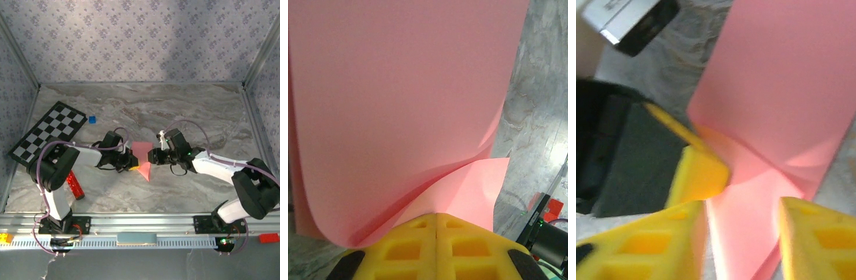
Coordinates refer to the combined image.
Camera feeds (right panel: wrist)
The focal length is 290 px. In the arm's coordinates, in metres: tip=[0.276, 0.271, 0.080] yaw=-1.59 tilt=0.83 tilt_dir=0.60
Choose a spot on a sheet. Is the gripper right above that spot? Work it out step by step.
Sheet: pixel (805, 67)
Going straight down, the gripper lands at: (811, 193)
Error right in the picture: about 0.003 m
Error up in the picture: about 0.066 m
Picture right, in the arm's axes = (cos(yaw), sin(yaw)) = (cos(-1.59), sin(-1.59)) = (-0.019, -1.000)
Picture up, in the arm's axes = (-sin(yaw), cos(yaw)) = (1.000, -0.019)
Move = error right * picture right + error up * picture up = 0.003 * (-0.019, -1.000) + 0.066 * (1.000, -0.019) = (0.066, -0.004) m
New position = tip + move = (0.276, 0.271) + (0.066, -0.004) = (0.342, 0.267) m
Length of the move = sqrt(0.066^2 + (-0.004)^2) = 0.066 m
Lined up (within 0.02 m)? 0.066 >= 0.02, so no
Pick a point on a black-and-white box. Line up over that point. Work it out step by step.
Black-and-white box: pixel (628, 5)
Going straight down, the gripper lands at: (811, 193)
Error right in the picture: about -0.061 m
Error up in the picture: about 0.092 m
Picture right, in the arm's axes = (cos(yaw), sin(yaw)) = (cos(-1.59), sin(-1.59)) = (-0.019, -1.000)
Picture up, in the arm's axes = (-sin(yaw), cos(yaw)) = (1.000, -0.019)
Move = error right * picture right + error up * picture up = -0.061 * (-0.019, -1.000) + 0.092 * (1.000, -0.019) = (0.093, 0.059) m
New position = tip + move = (0.276, 0.271) + (0.093, 0.059) = (0.369, 0.330) m
Length of the move = sqrt(0.093^2 + 0.059^2) = 0.110 m
Lined up before the move (within 0.02 m)? 0.110 >= 0.02, so no
